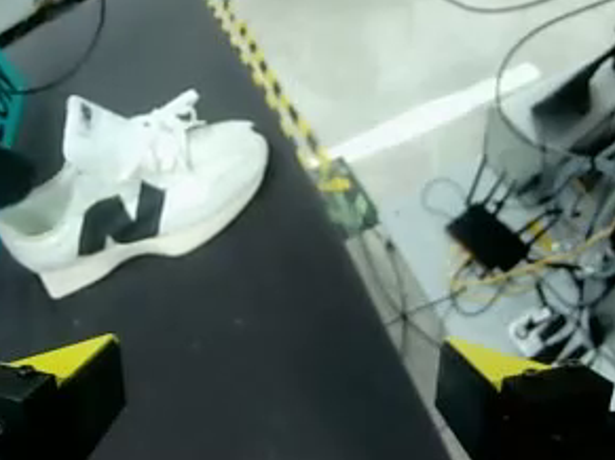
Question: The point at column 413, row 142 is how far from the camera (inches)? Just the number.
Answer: 56.8

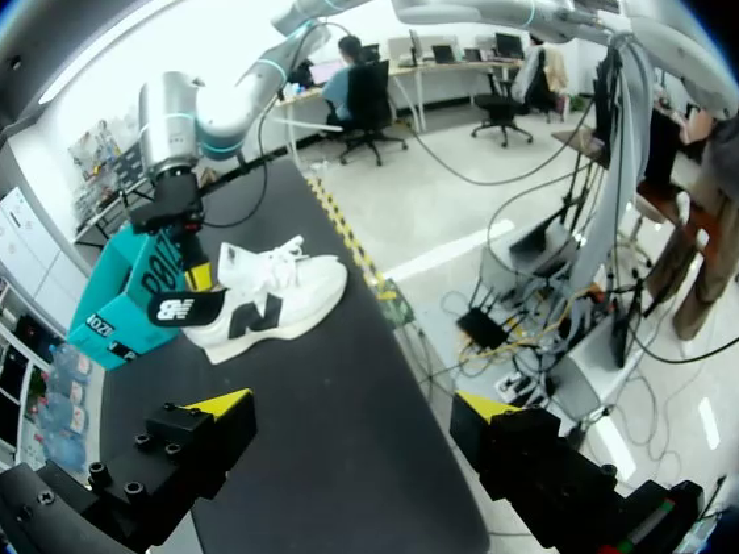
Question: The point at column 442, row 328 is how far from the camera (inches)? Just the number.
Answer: 43.9

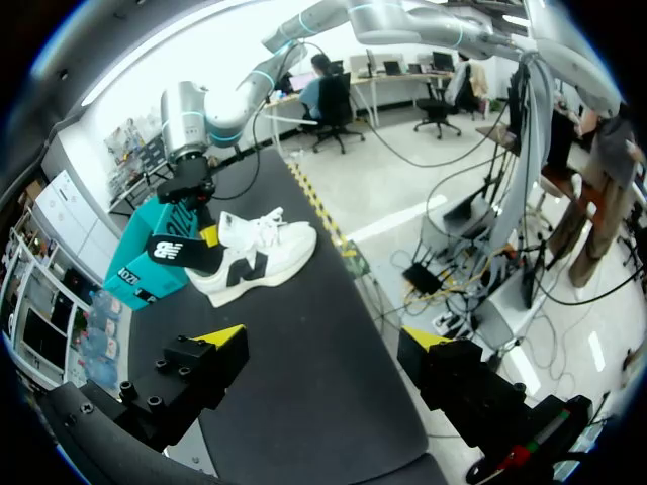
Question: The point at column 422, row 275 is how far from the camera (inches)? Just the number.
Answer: 40.5

